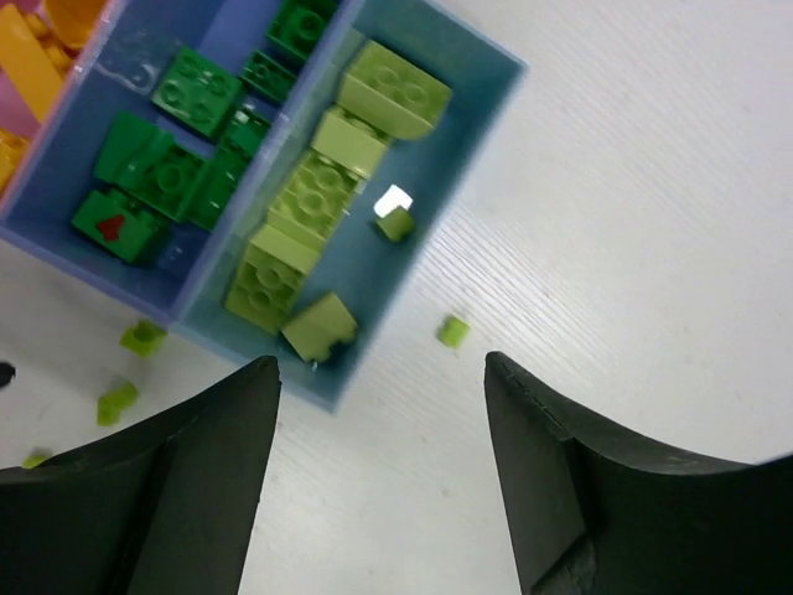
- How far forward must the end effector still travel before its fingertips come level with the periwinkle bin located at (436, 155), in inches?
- About 6.0 in
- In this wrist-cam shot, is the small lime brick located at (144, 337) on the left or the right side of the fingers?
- Left
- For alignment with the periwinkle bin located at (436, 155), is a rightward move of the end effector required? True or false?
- True
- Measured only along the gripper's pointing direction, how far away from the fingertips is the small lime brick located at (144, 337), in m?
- About 0.065 m
